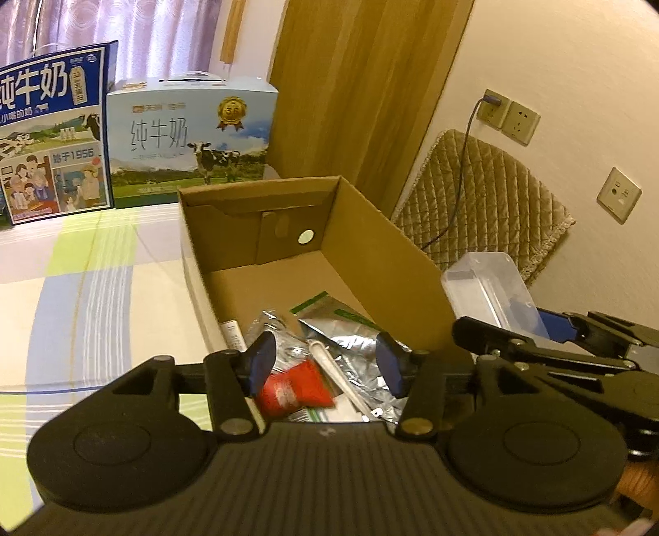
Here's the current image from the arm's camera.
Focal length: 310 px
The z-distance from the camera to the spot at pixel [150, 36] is 83.5 centimeters.
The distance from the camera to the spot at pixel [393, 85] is 66.7 centimeters.
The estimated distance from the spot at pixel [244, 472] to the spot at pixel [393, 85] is 80.9 centimeters.
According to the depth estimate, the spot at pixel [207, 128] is 41.8 centimeters from the camera.
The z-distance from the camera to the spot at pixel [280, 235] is 40.3 centimeters.
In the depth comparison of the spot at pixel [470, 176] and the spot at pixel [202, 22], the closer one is the spot at pixel [470, 176].
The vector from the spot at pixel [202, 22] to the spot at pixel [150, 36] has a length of 22.4 centimeters.
